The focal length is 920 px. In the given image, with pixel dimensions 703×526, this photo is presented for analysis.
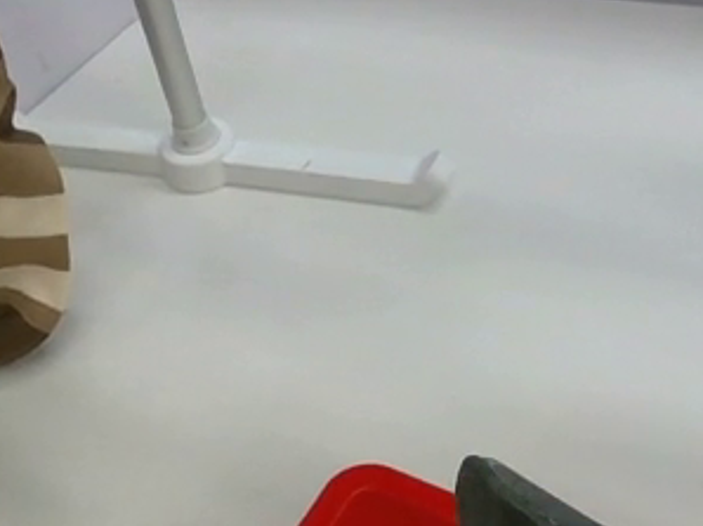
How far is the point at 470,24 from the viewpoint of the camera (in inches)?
31.70

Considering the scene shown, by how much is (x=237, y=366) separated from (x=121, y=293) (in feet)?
0.361

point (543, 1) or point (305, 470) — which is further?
point (543, 1)

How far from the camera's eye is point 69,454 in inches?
19.57

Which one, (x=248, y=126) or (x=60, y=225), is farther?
(x=248, y=126)

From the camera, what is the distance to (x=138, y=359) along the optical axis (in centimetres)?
54.9

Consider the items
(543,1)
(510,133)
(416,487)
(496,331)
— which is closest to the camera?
(416,487)

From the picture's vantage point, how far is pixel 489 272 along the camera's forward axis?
0.579 m

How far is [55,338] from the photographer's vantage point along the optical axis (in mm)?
570

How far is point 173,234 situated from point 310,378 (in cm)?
17.2

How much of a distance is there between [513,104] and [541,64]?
5.5cm

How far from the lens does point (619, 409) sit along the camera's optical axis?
19.38 inches

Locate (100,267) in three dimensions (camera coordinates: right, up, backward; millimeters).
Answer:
(-172, -3, -617)

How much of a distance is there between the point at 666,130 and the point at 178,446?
15.49 inches

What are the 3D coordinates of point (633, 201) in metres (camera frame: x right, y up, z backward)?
(0.173, 0.036, -0.615)

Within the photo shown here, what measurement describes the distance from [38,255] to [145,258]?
114mm

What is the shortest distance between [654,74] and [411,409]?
353 mm

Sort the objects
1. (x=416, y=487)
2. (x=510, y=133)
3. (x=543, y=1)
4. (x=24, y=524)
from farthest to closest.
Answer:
(x=543, y=1), (x=510, y=133), (x=24, y=524), (x=416, y=487)

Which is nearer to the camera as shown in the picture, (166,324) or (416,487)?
(416,487)

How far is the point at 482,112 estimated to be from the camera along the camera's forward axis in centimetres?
70.7

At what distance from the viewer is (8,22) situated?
749mm

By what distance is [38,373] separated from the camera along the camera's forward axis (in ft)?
1.793

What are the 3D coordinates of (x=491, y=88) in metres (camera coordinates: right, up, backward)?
(0.101, 0.128, -0.731)
